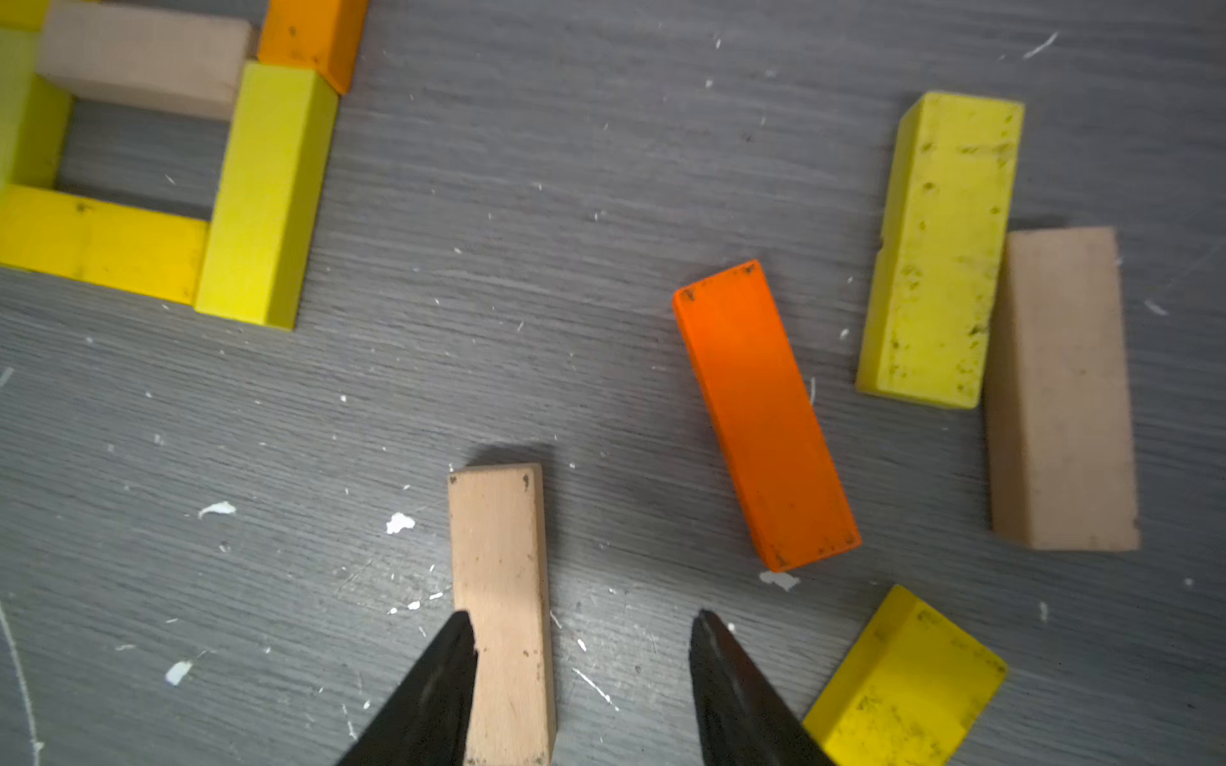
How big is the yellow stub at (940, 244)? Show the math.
Actual size ≈ 9.0 cm
Edge pixels: (916, 401), (964, 95)
Size in the image = √((964 - 916)² + (401 - 95)²) = 310 px
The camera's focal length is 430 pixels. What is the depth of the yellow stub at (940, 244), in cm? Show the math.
Depth = focal length × actual size / size in the image = 430 × 9.0 / 310 = 12.5 cm
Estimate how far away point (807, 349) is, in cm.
14.7
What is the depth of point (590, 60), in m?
0.160
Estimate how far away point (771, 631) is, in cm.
14.5
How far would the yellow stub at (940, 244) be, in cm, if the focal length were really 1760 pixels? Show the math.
Depth = focal length × actual size / size in the image = 1760 × 9.0 / 310 = 51.1 cm
